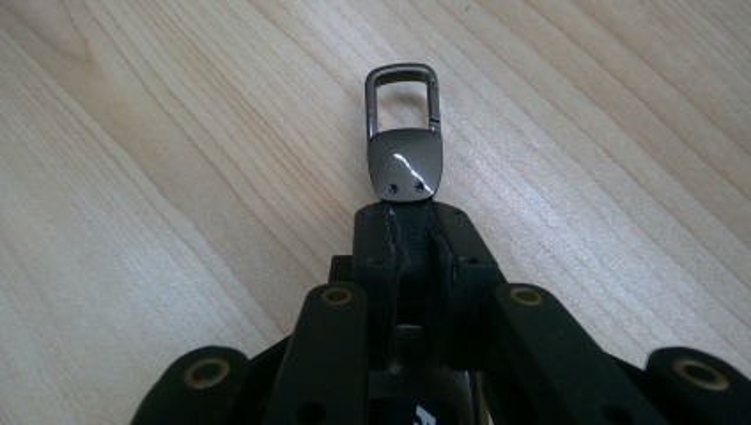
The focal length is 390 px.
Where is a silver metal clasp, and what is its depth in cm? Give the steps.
Location: (404, 149)
Edges: (401, 64), (406, 200)
Size in pixels = sqrt((406 - 401)^2 + (200 - 64)^2) = 136 px
Physical size ≈ 3.4 cm
Distance from the camera = focal length * physical size / size in pixels = 390 * 3.4 / 136 = 9.8 cm
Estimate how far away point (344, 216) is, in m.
0.122
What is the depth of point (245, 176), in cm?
12.5
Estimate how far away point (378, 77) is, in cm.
9.6
